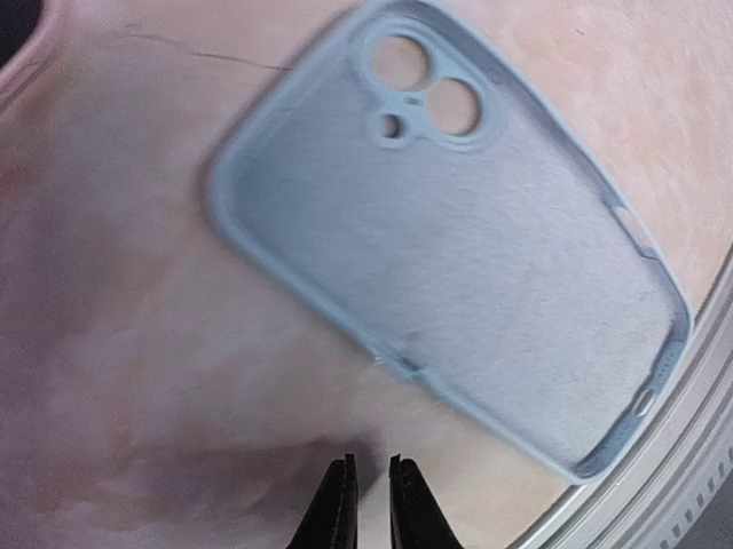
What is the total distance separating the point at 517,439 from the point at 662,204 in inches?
3.82

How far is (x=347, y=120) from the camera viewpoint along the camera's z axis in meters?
0.09

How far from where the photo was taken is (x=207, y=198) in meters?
0.09

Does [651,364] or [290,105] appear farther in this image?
[651,364]

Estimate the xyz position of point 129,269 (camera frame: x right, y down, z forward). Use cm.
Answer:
(-5.6, -0.1, 8.4)

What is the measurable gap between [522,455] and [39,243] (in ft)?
0.49

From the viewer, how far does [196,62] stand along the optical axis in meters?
0.08

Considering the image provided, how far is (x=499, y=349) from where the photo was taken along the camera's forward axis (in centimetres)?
10.6

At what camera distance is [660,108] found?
0.11 meters

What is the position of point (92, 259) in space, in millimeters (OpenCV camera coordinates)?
(-66, -4, 81)

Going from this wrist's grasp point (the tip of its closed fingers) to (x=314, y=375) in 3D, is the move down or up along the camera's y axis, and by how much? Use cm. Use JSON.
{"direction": "up", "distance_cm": 2.6}

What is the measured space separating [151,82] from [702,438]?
0.841ft

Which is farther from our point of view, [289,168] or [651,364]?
[651,364]

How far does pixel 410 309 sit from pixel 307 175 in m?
0.04

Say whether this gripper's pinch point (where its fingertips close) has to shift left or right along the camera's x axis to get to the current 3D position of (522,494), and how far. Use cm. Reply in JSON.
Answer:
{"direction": "right", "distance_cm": 5.1}

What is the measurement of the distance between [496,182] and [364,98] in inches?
1.58

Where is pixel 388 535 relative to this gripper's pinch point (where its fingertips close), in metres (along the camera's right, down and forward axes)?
(0.005, 0.029, 0.011)

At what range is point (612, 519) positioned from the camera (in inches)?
5.06

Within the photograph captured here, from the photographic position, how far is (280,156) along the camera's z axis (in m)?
0.09

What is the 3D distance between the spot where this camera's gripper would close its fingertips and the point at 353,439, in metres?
0.01

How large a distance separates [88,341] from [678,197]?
0.20 meters

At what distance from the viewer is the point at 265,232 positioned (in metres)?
0.09

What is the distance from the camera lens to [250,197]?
8.8 cm

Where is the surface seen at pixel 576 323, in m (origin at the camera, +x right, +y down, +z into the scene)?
(0.064, 0.015, 0.111)

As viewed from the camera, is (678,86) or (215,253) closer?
(215,253)
